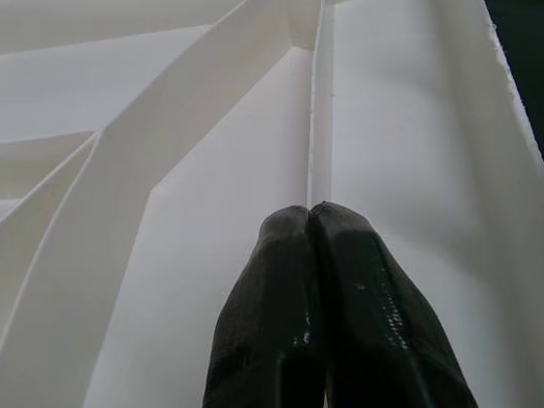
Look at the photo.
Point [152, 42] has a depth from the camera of 21.2 cm.
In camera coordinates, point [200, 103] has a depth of 16.7 cm.
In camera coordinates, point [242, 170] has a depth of 15.9 cm.
